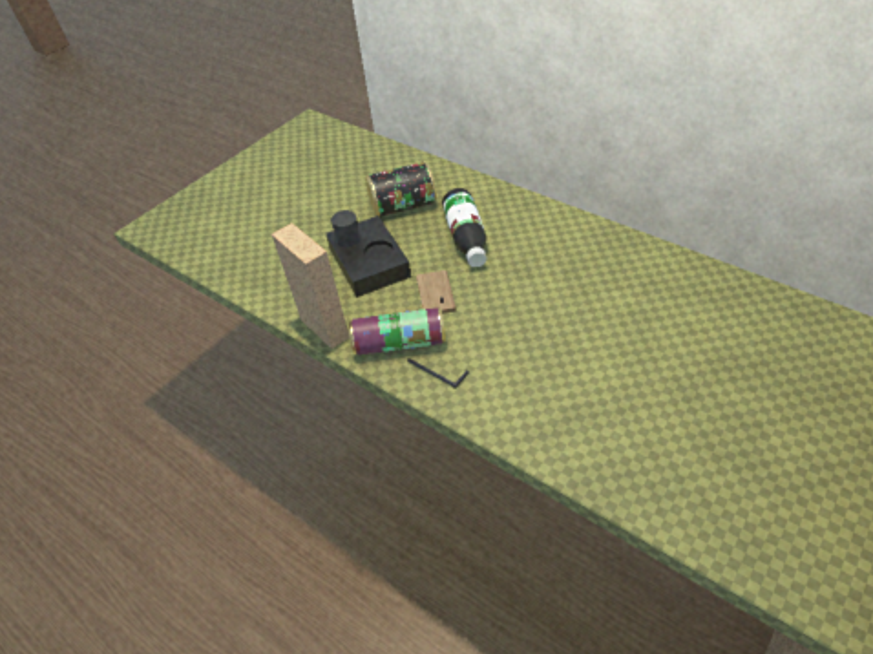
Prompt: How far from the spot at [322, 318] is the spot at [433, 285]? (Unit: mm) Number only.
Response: 198

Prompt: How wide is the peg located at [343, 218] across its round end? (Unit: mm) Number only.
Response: 41

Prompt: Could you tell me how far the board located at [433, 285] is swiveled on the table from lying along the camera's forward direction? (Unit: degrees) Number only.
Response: 4

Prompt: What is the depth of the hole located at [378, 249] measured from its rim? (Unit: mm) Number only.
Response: 9

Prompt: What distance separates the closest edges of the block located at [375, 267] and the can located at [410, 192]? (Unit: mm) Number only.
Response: 17

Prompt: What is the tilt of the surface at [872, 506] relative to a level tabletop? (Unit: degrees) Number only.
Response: 0

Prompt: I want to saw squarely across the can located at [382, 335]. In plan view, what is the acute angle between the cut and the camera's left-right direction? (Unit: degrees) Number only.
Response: 88

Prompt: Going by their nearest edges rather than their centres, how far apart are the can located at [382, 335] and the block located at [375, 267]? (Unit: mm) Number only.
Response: 81

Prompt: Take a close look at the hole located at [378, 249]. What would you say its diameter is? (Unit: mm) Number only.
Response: 48

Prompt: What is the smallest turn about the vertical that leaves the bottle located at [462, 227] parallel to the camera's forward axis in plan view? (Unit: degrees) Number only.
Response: 6

